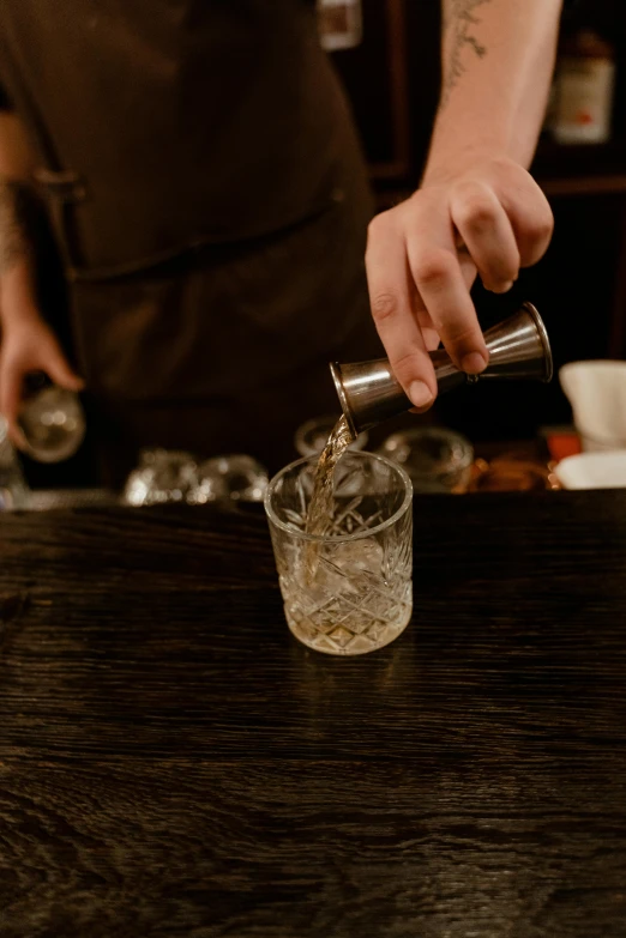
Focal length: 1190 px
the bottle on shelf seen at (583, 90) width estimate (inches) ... 3.1
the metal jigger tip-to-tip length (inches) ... 4.6
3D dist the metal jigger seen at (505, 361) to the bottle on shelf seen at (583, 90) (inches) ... 41.4
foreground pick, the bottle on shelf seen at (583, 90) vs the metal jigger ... metal jigger
